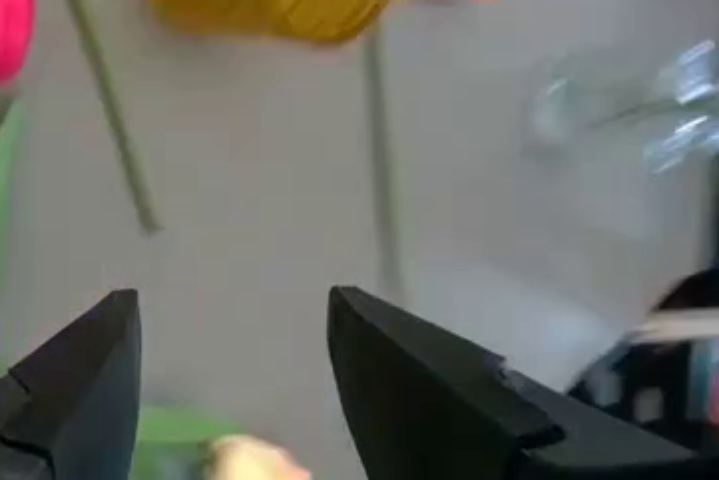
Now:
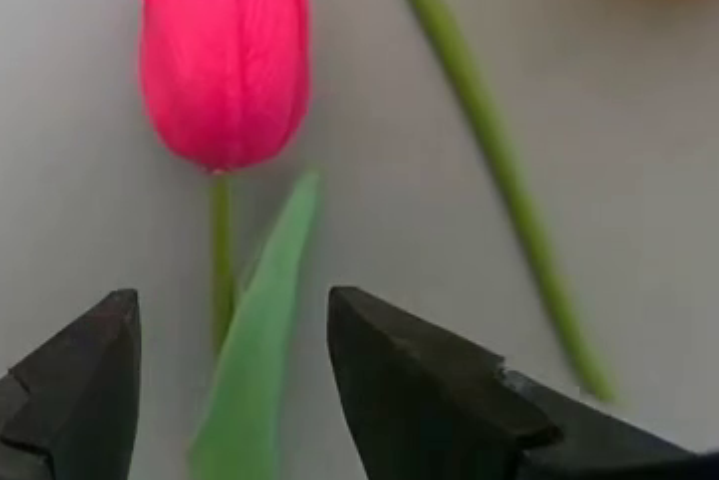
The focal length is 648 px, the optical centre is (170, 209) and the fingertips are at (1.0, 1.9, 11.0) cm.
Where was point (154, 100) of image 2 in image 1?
out of view
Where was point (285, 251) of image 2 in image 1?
[5, 142]
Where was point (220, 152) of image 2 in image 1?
out of view
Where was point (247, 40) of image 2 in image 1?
[8, 19]
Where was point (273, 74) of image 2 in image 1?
[17, 38]
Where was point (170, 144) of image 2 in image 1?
out of view
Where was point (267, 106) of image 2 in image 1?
[13, 53]
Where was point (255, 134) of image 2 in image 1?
[6, 66]
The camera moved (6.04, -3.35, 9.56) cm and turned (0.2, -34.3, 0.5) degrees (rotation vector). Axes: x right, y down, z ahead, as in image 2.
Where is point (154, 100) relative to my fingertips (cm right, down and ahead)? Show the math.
Match in image 1: out of view, so can't triangulate
Estimated depth: about 11.1 cm
Right of the camera = (x - centre x) * depth / focal length = (154 - 170) * 11.1 / 648 = -0.3 cm
Down from the camera = (y - centre y) * depth / focal length = (100 - 209) * 11.1 / 648 = -1.9 cm
From the fingertips = (right, down, depth) - fingertips = (-0.3, -1.9, 11.1) - (1.0, 1.9, 11.0) = (-1.3, -3.8, 0.1) cm
Would the fingertips close on that exact spot? no
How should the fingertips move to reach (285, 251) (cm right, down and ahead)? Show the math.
Match in image 1: (5, 142)
Lens distortion: small
Corrected for the turn = (5, 142) rotated by (-0.2, 34.3, -0.5) degrees = (405, 142)
Disparity in x = 405 - 285 = 120 px
Pixels from centre = 405 - 170 = 235 px
Depth = (focal length * move right - pixels from centre * move ahead) / disparity = (648 * 6.04 - 235 * 9.56) / 120 = (3913.92 - 2246.6) / 120 = 1667.32 / 120 = 13.9 cm
Right of the camera = (x - centre x) * depth / focal length = (285 - 170) * 13.9 / 648 = 2.5 cm
Down from the camera = (y - centre y) * depth / focal length = (251 - 209) * 13.9 / 648 = 0.9 cm
From the fingertips = (right, down, depth) - fingertips = (2.5, 0.9, 13.9) - (1.0, 1.9, 11.0) = (1.5, -1.0, 2.9) cm
Would the fingertips close on that exact spot? no
